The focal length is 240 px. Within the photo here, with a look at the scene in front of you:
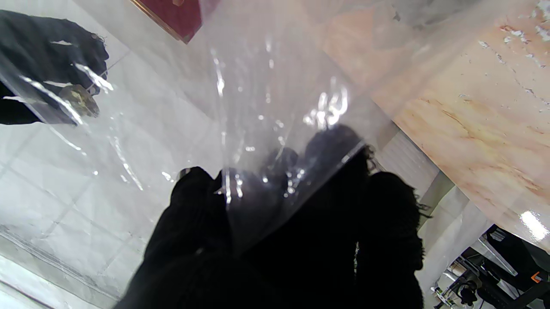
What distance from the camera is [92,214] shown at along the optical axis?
427 millimetres

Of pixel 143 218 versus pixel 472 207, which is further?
pixel 472 207

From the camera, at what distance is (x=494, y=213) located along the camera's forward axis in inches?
21.45

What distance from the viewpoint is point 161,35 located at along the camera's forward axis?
404 mm

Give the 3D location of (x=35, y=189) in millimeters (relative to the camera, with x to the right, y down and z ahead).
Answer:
(-423, 51, 408)

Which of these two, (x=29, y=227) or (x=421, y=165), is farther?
(x=421, y=165)

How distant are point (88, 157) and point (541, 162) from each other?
668 millimetres

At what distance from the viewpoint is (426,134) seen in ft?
1.50

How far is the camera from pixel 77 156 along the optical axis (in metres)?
0.41

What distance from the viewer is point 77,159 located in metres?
0.41

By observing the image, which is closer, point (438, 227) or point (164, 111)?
point (164, 111)

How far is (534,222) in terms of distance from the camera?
424 millimetres

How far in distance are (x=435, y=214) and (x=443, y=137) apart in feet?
0.85

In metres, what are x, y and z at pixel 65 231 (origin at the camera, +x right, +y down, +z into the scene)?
(-0.383, 0.130, 0.424)

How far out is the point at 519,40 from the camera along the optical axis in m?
0.18

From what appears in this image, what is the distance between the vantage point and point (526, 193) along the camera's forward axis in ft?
1.19

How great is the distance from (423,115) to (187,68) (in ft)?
1.38

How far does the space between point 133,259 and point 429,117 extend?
59.6 cm

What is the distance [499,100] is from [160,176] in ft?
1.65

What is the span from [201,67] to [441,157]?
0.52 metres

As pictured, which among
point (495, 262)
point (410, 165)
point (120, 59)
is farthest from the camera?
point (495, 262)

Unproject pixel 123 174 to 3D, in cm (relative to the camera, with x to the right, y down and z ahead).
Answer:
(-27.6, 2.4, 42.8)

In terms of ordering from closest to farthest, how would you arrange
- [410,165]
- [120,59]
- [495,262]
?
[120,59], [410,165], [495,262]
